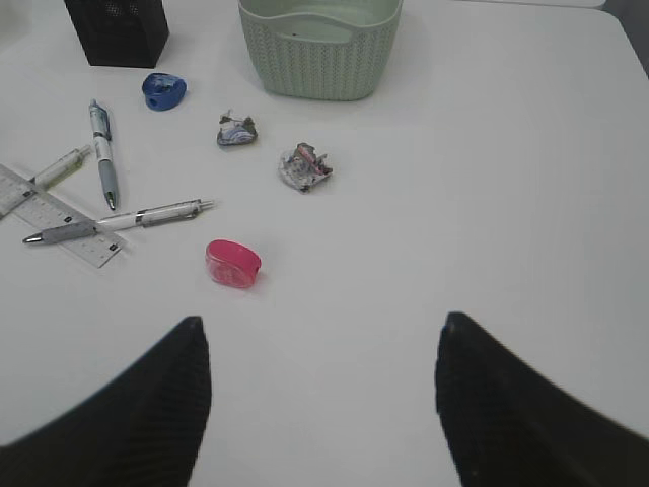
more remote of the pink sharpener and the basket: the basket
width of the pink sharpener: 4.0cm
